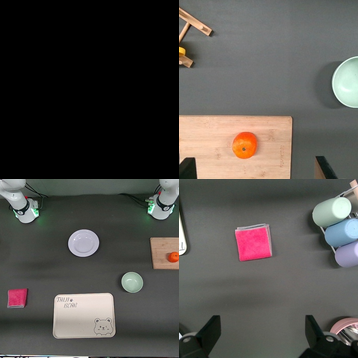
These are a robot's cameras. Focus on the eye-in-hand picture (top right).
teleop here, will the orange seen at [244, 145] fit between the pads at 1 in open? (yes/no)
No
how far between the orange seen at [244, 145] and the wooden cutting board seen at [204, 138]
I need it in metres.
0.133 m
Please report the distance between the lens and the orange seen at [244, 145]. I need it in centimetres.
53.0 cm
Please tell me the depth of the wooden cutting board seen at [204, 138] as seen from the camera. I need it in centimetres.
58.6 cm
